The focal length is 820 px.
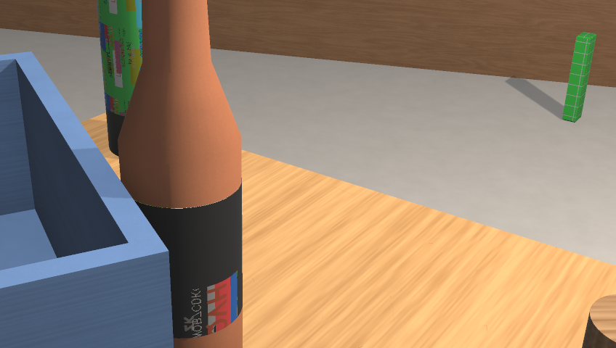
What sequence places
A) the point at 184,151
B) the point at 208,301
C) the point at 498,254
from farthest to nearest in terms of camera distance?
1. the point at 498,254
2. the point at 208,301
3. the point at 184,151

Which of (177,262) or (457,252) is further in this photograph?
(457,252)

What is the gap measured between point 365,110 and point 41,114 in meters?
2.068

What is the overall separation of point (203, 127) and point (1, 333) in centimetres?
12.4

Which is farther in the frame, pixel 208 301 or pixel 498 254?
pixel 498 254

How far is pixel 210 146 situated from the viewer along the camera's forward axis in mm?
379

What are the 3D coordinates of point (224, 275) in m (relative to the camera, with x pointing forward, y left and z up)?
(0.412, 0.042, -0.051)

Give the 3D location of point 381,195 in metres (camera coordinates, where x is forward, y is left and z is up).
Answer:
(0.657, -0.059, -0.017)

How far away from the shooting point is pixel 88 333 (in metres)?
0.338

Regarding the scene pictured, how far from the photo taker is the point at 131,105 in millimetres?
383

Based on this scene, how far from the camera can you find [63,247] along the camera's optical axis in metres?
0.516

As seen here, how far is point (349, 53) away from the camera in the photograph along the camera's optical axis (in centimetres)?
295.9

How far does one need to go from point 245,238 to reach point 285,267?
1.92 inches

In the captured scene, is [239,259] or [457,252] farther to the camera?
[457,252]

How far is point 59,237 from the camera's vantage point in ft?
1.714

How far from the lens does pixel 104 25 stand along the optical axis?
2.172ft

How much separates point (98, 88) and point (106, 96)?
202.5cm

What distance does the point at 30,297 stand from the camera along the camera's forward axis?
1.046 ft

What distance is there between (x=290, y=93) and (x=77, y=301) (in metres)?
2.341

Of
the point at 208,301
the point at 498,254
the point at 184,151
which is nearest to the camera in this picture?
the point at 184,151

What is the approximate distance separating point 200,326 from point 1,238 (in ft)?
0.744

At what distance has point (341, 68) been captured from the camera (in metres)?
2.901

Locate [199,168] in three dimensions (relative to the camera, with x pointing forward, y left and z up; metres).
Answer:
(0.378, 0.050, 0.003)
